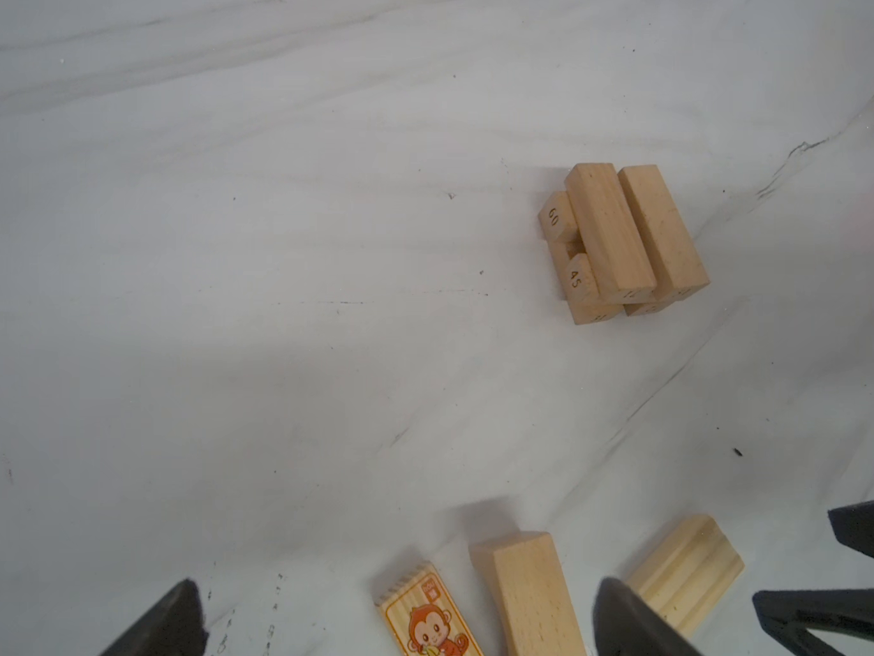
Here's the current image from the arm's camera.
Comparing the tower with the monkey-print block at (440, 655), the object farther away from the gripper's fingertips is the tower.
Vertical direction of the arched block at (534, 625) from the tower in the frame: down
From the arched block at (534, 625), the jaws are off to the left as seen in the photo.
